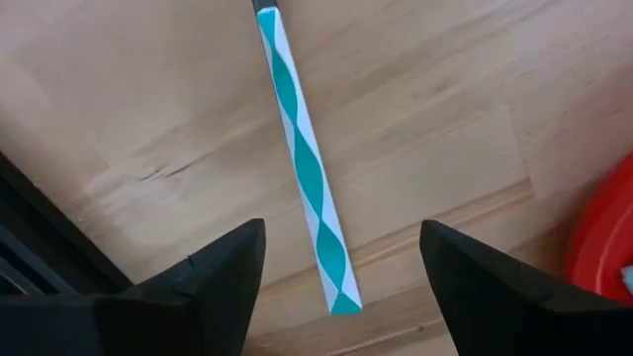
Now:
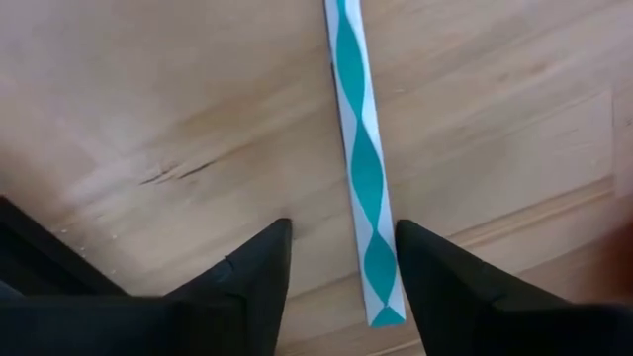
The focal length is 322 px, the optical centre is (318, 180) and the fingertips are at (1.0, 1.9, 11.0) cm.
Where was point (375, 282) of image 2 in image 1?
[329, 270]
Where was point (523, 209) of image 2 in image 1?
[454, 208]
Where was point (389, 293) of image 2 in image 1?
[342, 279]
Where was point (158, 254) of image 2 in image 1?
[154, 241]
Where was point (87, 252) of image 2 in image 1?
[98, 238]
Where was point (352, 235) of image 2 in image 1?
[306, 228]
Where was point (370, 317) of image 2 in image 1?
[329, 304]
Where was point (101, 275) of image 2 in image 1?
[108, 260]
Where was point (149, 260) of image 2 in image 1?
[147, 246]
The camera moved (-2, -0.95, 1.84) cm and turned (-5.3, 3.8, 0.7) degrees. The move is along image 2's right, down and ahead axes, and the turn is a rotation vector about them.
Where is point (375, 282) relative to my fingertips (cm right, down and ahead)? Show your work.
Same point in image 1: (329, 270)
Lens distortion: small
With the camera's turn undone = (329, 270) rotated by (5.3, -3.8, -0.7) degrees = (309, 239)
Shift in x = 309 - 375 = -66 px
Pixels from centre = 309 - 318 = -9 px
Depth = (focal length * move right - pixels from centre * move ahead) / shift = (322 * (-2) - (-9) * 1.84) / (-66) = (-644 - (-16.56)) / (-66) = -627.44 / (-66) = 9.5 cm
Right of the camera = (x - centre x) * depth / focal length = (375 - 318) * 9.5 / 322 = 1.7 cm
Down from the camera = (y - centre y) * depth / focal length = (282 - 180) * 9.5 / 322 = 3.0 cm
From the fingertips = (right, down, depth) - fingertips = (1.7, 3.0, 9.5) - (1.0, 1.9, 11.0) = (0.7, 1.1, -1.5) cm
Would closing now pinch that exact spot? yes
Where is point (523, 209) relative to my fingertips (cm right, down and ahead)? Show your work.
Same point in image 1: (454, 208)
Lens distortion: small
With the camera's turn undone = (454, 208) rotated by (5.3, -3.8, -0.7) degrees = (429, 176)
Shift in x = 429 - 523 = -94 px
Pixels from centre = 429 - 318 = 111 px
Depth = (focal length * move right - pixels from centre * move ahead) / shift = (322 * (-2) - 111 * 1.84) / (-94) = (-644 - 204.24) / (-94) = -848.24 / (-94) = 9.0 cm
Right of the camera = (x - centre x) * depth / focal length = (523 - 318) * 9.0 / 322 = 5.7 cm
Down from the camera = (y - centre y) * depth / focal length = (209 - 180) * 9.0 / 322 = 0.8 cm
From the fingertips = (right, down, depth) - fingertips = (5.7, 0.8, 9.0) - (1.0, 1.9, 11.0) = (4.7, -1.1, -2.0) cm
Would closing now pinch that exact spot? maybe
